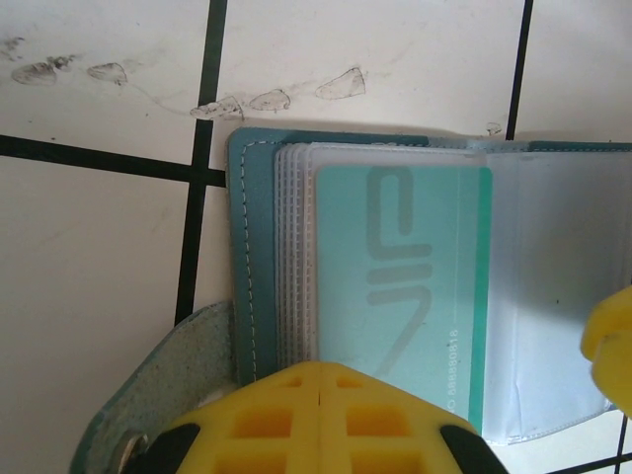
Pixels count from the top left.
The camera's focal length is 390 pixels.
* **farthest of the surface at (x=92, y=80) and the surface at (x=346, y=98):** the surface at (x=346, y=98)
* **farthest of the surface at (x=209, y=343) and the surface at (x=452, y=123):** the surface at (x=452, y=123)
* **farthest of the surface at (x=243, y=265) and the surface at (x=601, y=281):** the surface at (x=601, y=281)
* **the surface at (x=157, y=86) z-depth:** 3.4 inches
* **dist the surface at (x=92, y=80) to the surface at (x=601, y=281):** 6.6 inches
